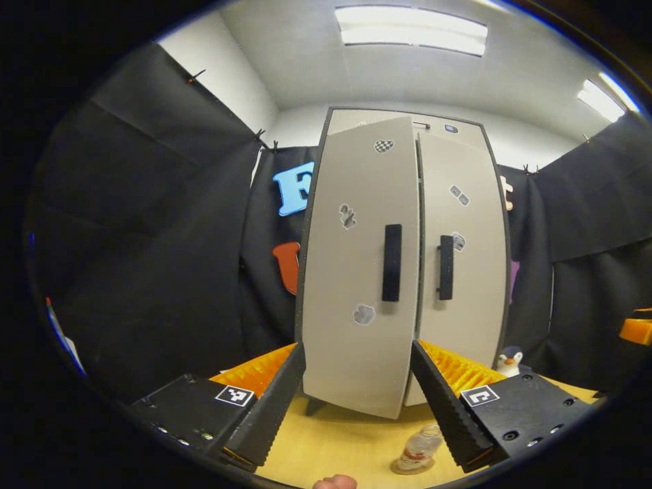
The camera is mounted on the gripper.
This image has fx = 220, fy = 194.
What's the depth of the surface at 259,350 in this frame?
about 106.3 centimetres
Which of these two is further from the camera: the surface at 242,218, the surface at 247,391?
the surface at 242,218
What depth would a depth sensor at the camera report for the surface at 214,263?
about 93.4 centimetres
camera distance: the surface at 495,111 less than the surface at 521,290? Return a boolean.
false
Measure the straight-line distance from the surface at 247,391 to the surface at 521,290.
about 115.7 centimetres
